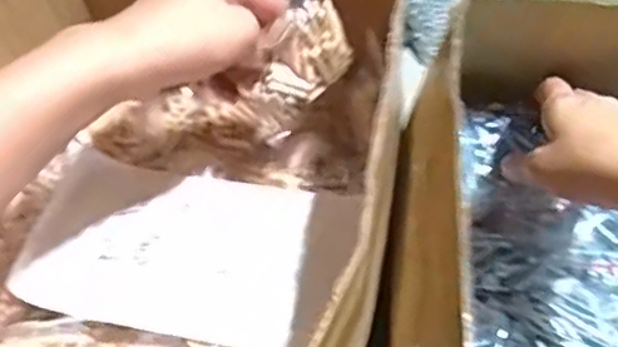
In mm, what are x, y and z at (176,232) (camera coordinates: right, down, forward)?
(-93, 41, 508)

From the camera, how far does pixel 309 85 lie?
1.605 feet

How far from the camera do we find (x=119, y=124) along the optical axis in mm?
577

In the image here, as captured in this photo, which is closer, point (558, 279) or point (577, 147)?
point (577, 147)

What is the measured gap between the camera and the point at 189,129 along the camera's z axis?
60.3cm

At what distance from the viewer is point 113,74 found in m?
0.38

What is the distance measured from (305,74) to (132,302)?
0.19m

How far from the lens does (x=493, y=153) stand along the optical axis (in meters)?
0.55

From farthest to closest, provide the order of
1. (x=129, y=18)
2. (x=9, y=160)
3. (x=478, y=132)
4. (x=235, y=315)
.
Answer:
(x=478, y=132)
(x=235, y=315)
(x=129, y=18)
(x=9, y=160)

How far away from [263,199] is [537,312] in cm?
21.2

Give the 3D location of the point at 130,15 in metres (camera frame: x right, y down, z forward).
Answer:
(-0.097, -0.086, 0.397)

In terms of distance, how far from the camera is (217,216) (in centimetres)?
51.5

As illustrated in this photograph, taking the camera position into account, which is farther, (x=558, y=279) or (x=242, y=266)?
(x=558, y=279)

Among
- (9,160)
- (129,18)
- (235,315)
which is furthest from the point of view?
(235,315)

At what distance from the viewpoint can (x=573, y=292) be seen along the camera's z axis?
0.55 m

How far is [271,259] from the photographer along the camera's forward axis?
0.48 meters

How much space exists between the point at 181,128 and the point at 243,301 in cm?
19.0

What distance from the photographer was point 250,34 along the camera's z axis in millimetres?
423

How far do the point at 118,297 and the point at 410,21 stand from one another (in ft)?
1.34

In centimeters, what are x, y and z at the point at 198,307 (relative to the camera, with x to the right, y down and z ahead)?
(-7.2, 8.8, 47.4)

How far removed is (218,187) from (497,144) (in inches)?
8.32

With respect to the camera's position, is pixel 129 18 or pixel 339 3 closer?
pixel 129 18

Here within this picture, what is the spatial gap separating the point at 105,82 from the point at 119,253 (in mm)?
164
